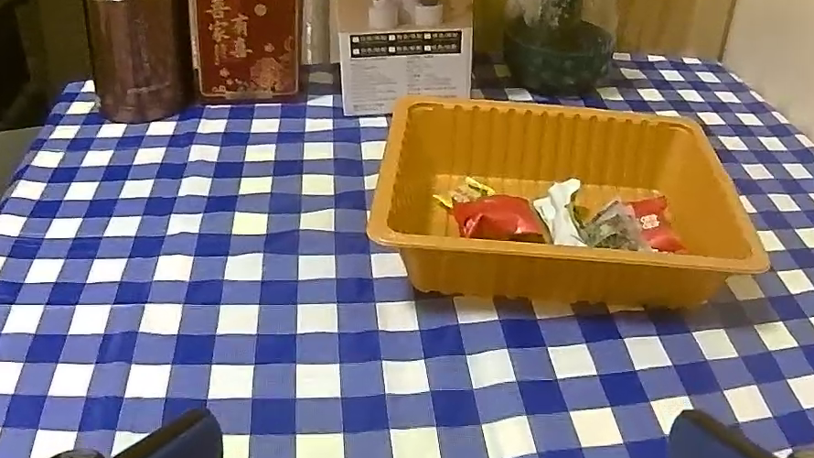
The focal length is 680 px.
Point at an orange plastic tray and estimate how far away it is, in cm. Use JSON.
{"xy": [512, 147], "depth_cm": 60.0}
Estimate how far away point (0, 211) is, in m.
0.53
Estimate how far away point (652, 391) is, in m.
0.42
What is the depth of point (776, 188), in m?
0.63
